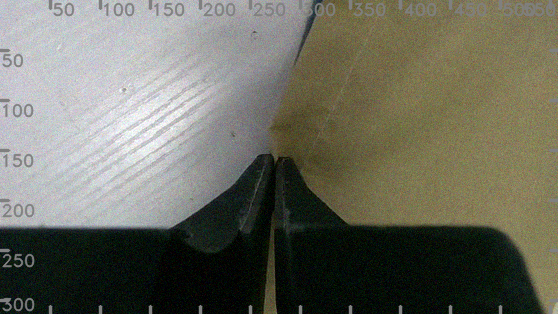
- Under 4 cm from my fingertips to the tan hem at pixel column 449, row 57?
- No
